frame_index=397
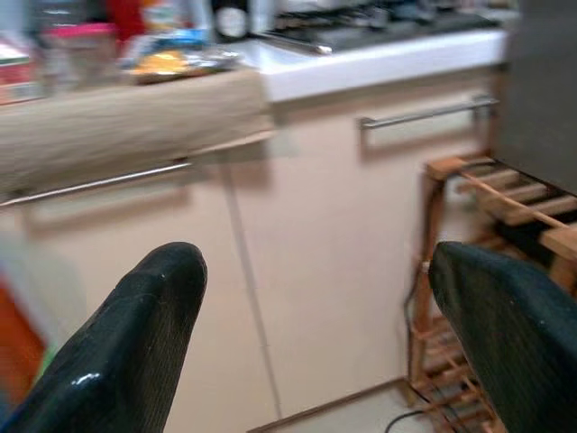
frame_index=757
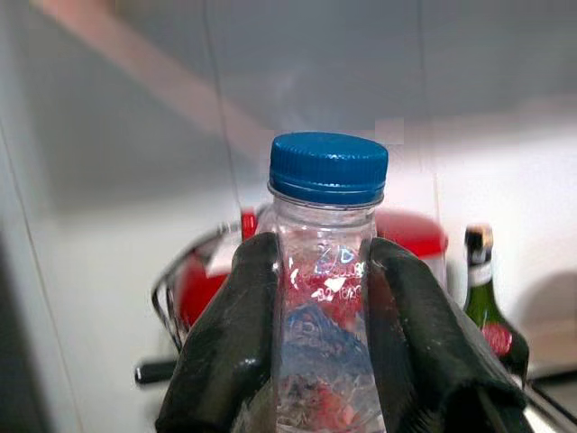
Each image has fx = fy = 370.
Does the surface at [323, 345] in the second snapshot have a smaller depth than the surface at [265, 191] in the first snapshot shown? yes
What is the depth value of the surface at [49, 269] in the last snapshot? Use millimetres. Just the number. 486
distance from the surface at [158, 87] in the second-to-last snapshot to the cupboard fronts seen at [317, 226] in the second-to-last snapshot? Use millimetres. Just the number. 292
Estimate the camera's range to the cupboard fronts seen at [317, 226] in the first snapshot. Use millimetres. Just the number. 562
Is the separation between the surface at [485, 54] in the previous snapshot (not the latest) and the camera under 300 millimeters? no
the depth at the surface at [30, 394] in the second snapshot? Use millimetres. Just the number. 462
